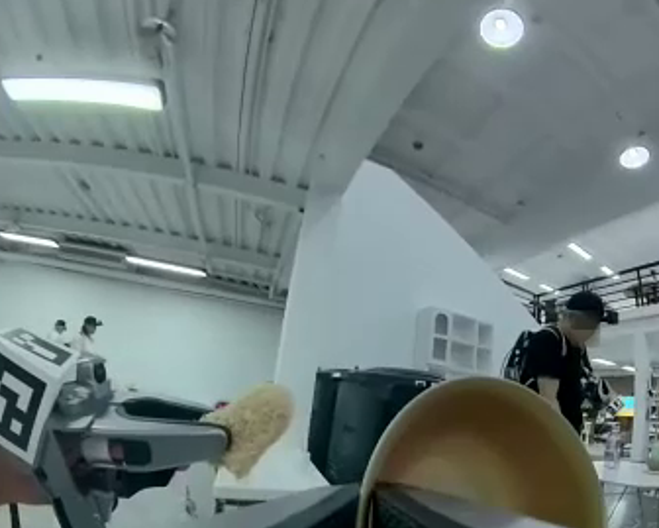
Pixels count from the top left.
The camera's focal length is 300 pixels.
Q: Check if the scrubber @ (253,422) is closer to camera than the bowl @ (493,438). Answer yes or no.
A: No.
